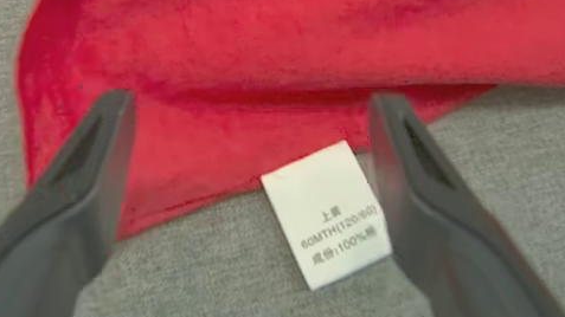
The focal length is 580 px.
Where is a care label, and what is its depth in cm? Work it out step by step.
Pixel: (325, 228)
Opposite edges: (304, 158), (355, 273)
Apparent span = √((355 − 304)² + (273 − 158)²) = 126 px
Actual span ≈ 3.2 cm
Depth = focal length × actual span / apparent span = 580 × 3.2 / 126 = 14.7 cm
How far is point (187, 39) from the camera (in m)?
0.157
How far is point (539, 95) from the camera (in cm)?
17.7
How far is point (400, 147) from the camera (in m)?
0.091
